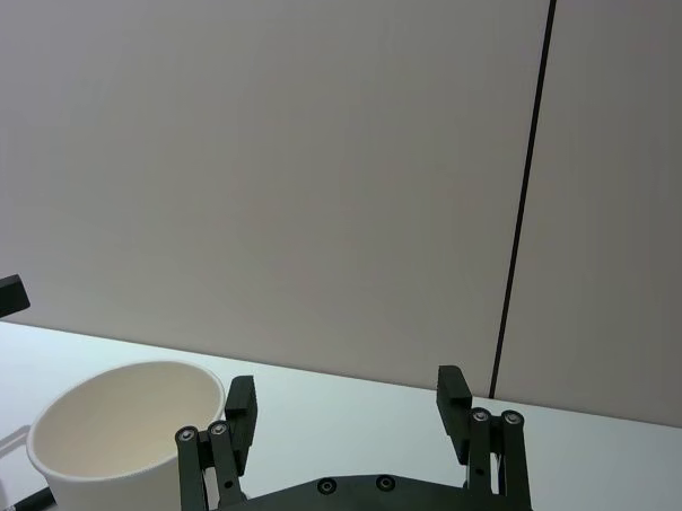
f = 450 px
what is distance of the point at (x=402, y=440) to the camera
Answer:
0.359 metres
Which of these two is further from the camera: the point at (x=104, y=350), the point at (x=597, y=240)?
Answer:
the point at (x=104, y=350)
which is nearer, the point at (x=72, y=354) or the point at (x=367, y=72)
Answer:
the point at (x=367, y=72)
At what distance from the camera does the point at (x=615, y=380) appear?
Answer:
0.372 metres
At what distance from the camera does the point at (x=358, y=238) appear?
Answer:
0.380 metres
